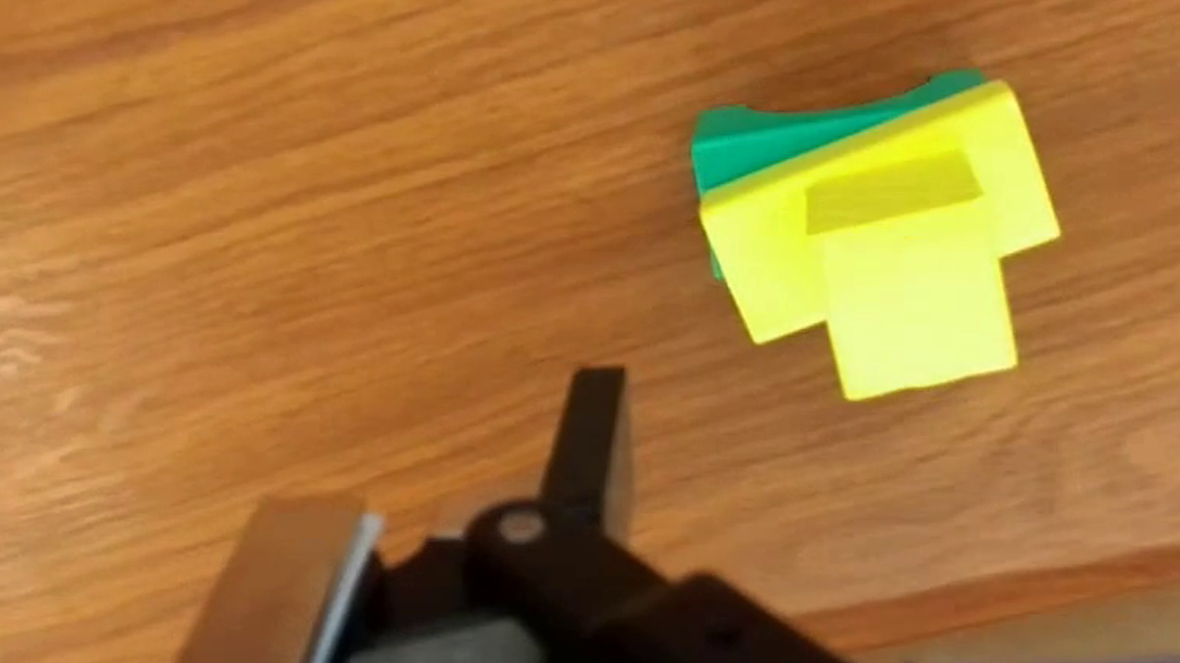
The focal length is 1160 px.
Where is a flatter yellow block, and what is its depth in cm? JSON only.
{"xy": [897, 216], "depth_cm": 18.2}
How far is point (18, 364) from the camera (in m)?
0.274
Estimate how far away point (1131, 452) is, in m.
0.274
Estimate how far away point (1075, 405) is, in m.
0.270
